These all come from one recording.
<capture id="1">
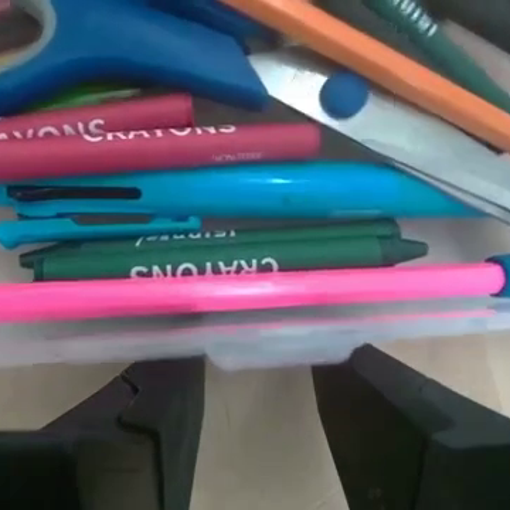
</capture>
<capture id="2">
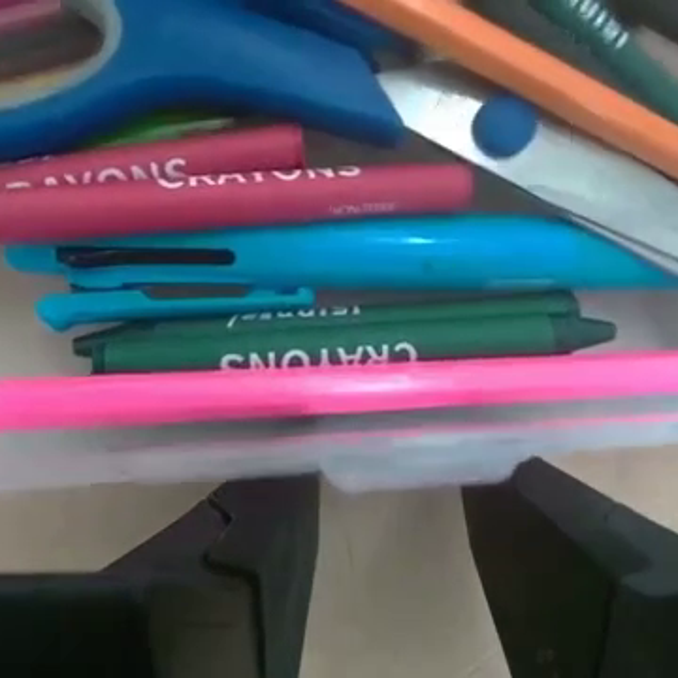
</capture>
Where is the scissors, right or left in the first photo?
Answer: Left.
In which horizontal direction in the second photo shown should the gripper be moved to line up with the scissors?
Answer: Left.
